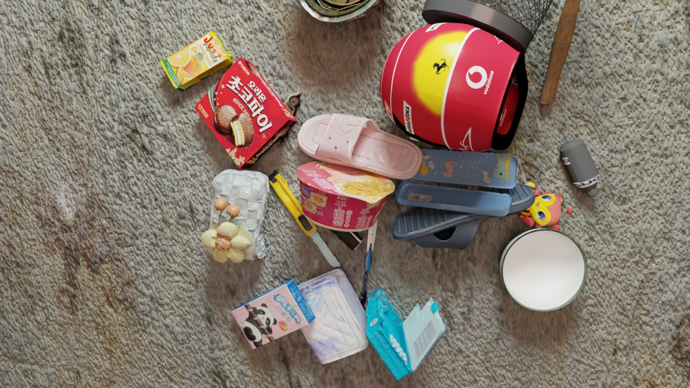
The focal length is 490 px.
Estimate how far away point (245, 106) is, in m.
0.901
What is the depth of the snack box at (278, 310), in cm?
94.9
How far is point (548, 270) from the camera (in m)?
0.889
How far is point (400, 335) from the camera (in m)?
0.818
